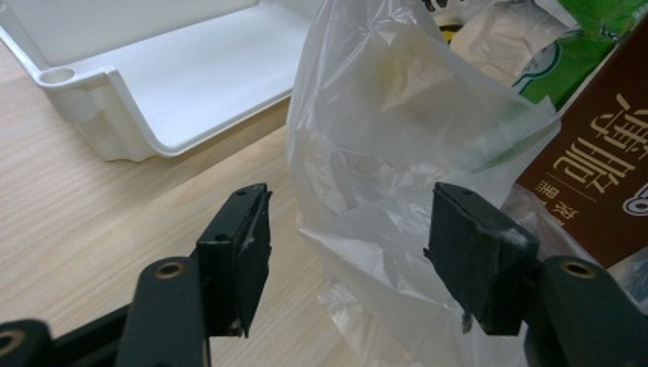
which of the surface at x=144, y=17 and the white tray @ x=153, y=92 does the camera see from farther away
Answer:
My answer is the surface at x=144, y=17.
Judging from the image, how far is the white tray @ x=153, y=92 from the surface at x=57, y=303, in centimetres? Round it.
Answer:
Looks like 19 centimetres.
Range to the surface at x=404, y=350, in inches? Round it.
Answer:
I'd say 7 inches.
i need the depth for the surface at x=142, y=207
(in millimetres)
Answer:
Looks like 219 millimetres.
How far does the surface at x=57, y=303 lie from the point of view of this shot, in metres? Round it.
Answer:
The surface at x=57, y=303 sits about 0.18 metres away.
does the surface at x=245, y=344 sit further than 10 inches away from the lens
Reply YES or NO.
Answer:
NO
